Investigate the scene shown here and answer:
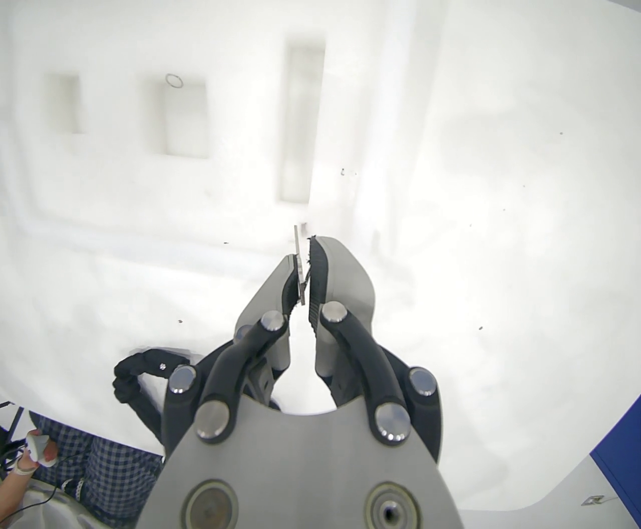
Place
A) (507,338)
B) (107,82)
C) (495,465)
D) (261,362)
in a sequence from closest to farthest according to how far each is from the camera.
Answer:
1. (261,362)
2. (107,82)
3. (507,338)
4. (495,465)

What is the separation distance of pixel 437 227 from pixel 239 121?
6.61 inches

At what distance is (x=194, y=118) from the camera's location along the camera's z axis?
6.30 inches

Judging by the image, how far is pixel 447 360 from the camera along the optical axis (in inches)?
9.23

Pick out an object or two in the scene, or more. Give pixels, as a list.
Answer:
- small wire ring [174,80]
- key [299,261]

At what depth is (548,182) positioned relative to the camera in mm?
168

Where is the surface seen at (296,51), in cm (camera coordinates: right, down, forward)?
(-1.0, -12.3, 13.8)

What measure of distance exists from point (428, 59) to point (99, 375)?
0.506m

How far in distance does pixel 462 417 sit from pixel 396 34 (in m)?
0.358

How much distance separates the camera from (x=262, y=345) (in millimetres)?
80

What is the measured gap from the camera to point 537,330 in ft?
0.690

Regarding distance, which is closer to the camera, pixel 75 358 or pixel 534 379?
pixel 534 379

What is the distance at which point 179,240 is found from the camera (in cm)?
18.9

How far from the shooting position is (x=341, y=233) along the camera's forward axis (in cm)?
17.8

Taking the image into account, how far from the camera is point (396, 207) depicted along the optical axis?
190 millimetres

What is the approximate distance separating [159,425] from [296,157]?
1.272ft

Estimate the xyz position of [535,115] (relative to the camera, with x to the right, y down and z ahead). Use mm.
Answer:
(159, -99, 155)

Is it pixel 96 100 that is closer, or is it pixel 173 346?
pixel 96 100
